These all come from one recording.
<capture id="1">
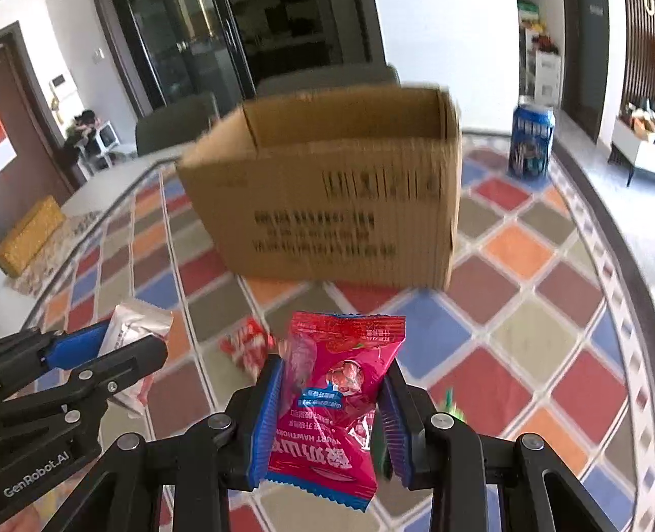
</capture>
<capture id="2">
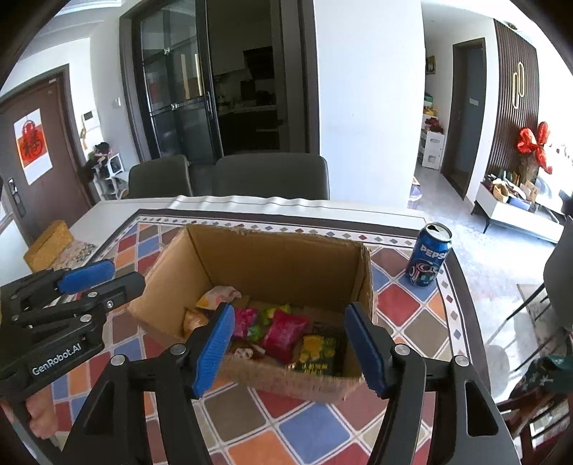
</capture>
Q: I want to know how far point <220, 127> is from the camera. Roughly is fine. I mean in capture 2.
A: roughly 55in
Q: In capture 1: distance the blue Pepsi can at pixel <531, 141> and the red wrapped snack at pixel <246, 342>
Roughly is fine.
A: roughly 16in
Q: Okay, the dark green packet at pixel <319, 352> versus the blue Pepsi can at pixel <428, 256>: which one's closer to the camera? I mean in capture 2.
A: the dark green packet
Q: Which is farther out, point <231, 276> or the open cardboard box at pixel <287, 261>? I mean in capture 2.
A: point <231, 276>
